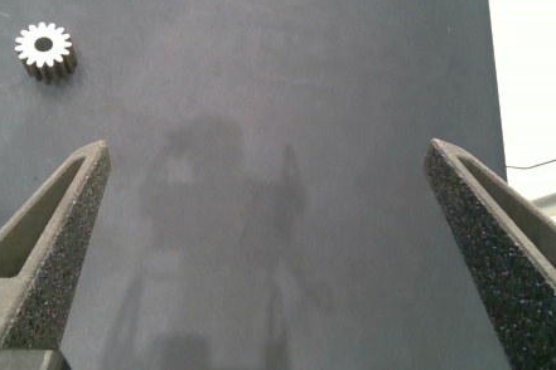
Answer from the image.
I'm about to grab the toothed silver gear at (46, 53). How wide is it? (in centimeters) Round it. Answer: 4cm.
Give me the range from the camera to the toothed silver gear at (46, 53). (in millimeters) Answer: 323mm.
